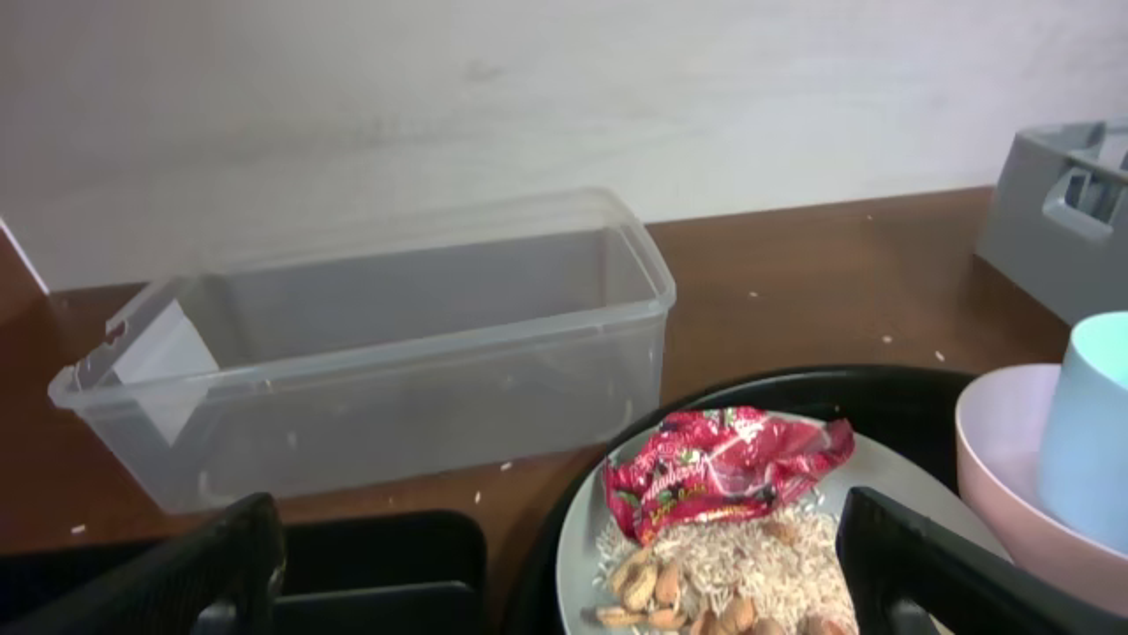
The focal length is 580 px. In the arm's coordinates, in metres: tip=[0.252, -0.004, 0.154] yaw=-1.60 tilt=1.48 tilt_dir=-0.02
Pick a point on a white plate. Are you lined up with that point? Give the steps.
White plate: at (878, 470)
Spot straight below the gripper: below the image
Gap right in the image ≈ 0.144 m
Gap up in the image ≈ 0.141 m
Image right, in the arm's axes = (cos(yaw), sin(yaw)) = (cos(-1.60), sin(-1.60)) = (-0.029, -1.000)
Image up, in the arm's axes = (-sin(yaw), cos(yaw)) = (1.000, -0.029)
Move = gap right · image right + gap up · image up = 0.144 · (-0.029, -1.000) + 0.141 · (1.000, -0.029) = (0.137, -0.148) m
New position = tip + move = (0.252, -0.004) + (0.137, -0.148) = (0.389, -0.152) m
Distance to move = √(0.137² + (-0.148)²) = 0.202 m
Lined up (within 0.02 m)? 0.202 ≥ 0.02, so no
